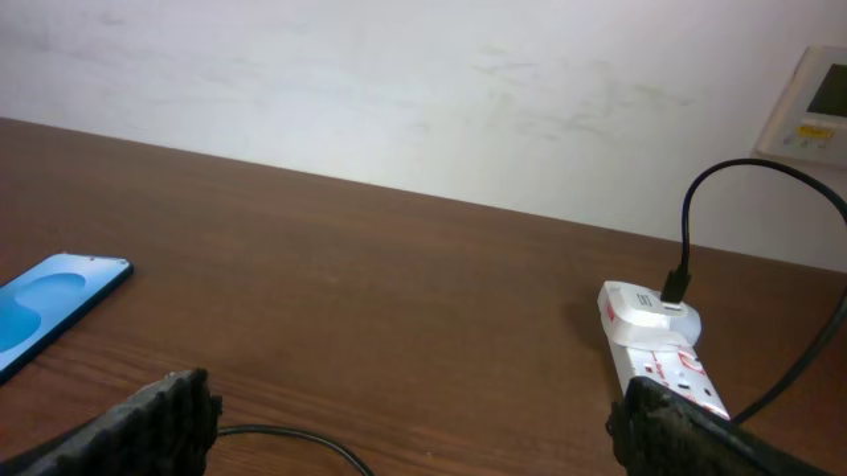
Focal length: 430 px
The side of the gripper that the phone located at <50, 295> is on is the left.
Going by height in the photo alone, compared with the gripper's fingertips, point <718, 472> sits lower.
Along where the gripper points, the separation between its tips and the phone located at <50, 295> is 22 centimeters.
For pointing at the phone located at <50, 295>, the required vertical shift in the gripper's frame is down.
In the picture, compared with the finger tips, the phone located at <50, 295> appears higher.
